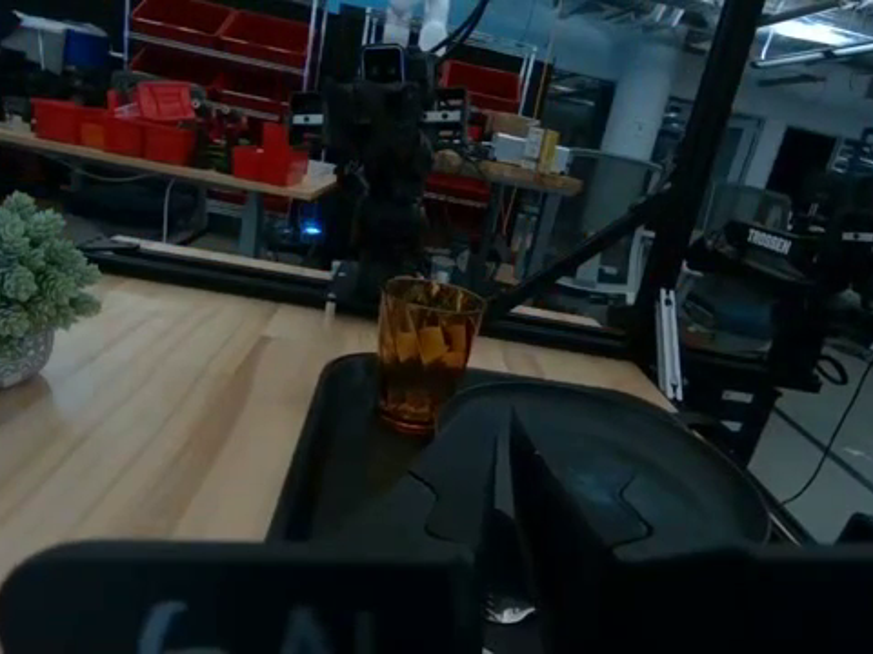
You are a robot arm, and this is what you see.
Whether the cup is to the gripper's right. No.
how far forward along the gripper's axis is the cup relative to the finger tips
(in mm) 335 millimeters.
